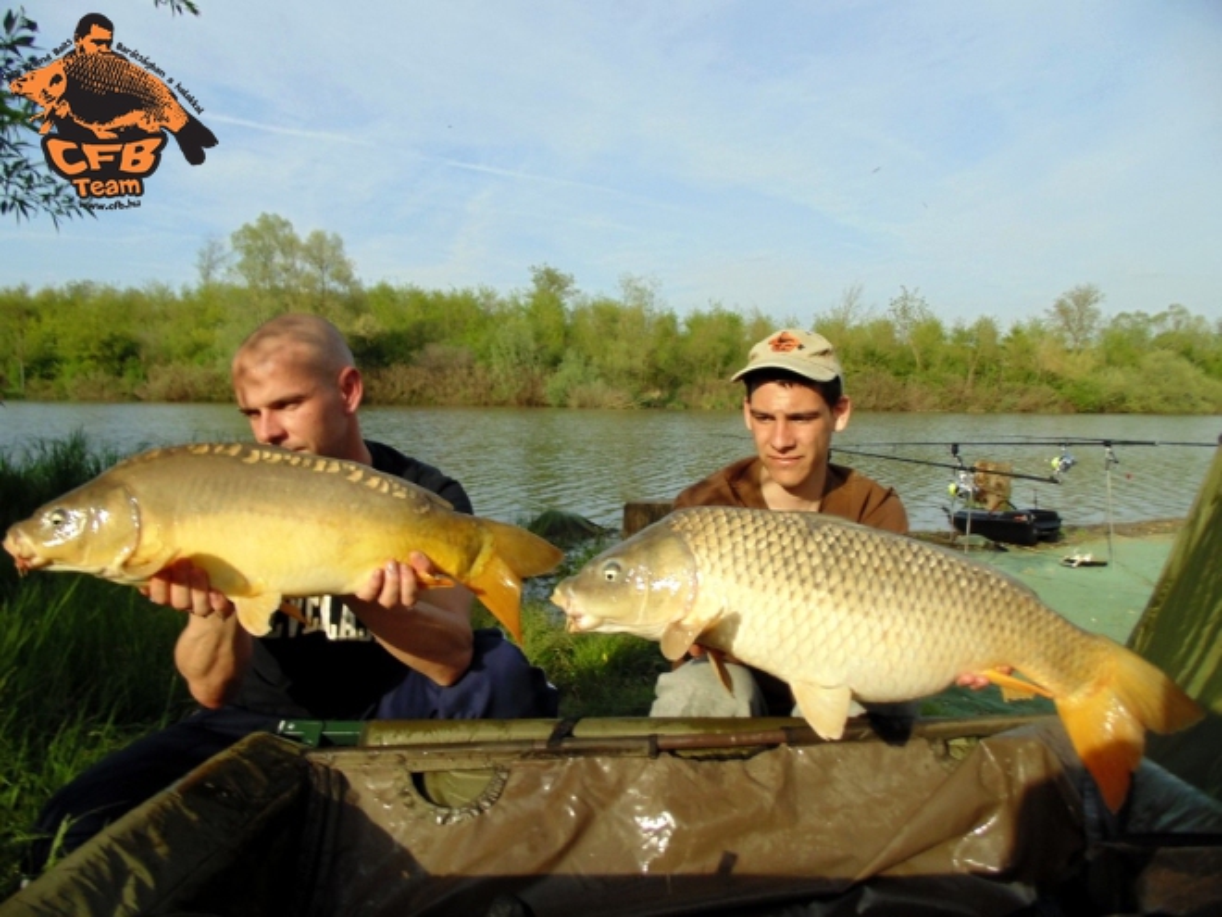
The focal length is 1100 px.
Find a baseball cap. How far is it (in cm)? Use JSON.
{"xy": [795, 356], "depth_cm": 176.5}
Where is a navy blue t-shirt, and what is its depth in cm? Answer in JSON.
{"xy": [334, 636], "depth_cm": 167.9}
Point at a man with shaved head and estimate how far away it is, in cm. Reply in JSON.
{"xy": [326, 632], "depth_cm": 168.2}
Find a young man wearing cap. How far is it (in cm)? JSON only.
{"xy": [780, 484], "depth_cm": 180.4}
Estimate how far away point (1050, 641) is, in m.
1.342
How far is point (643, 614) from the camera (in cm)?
135.9
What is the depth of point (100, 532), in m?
1.326
